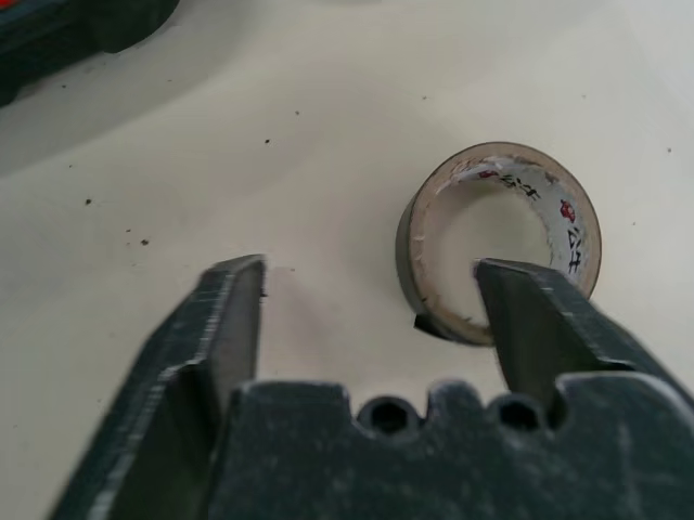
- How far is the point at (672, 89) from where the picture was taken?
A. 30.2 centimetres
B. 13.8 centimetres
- B.
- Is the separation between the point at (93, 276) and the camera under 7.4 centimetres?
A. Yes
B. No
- B.
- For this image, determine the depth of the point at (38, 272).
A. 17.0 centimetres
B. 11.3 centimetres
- B.
